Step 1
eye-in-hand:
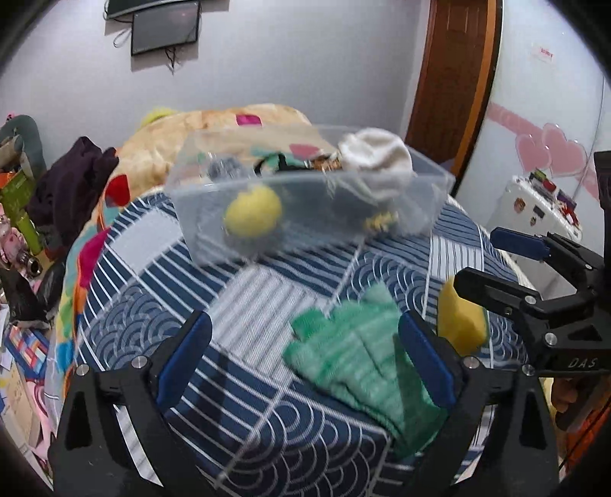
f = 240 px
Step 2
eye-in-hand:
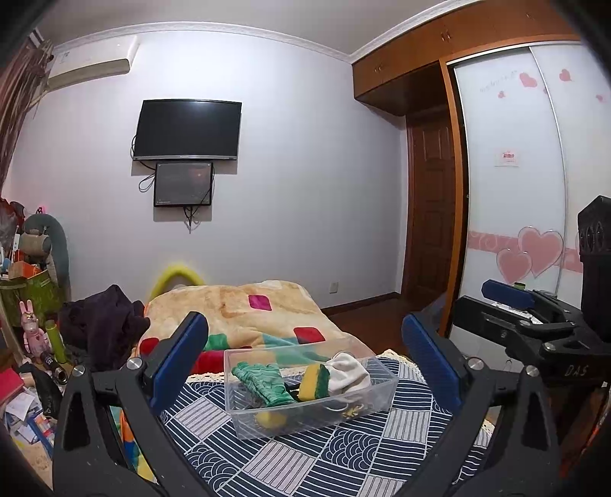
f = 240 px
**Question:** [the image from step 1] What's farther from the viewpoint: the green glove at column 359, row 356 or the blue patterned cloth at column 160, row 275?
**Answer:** blue patterned cloth

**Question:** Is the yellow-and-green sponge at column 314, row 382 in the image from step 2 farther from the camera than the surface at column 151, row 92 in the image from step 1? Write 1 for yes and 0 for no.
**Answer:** 0

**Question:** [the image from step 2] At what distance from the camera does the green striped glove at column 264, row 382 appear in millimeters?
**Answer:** 300

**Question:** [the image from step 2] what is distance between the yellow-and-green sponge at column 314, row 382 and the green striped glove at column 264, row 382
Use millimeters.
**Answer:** 74

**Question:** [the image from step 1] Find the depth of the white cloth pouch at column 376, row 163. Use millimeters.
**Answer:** 209

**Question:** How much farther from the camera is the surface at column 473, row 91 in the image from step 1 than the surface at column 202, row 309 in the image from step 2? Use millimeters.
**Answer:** 422

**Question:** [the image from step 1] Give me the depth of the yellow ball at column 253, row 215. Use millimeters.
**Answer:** 162

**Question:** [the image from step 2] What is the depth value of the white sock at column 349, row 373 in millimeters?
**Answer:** 330

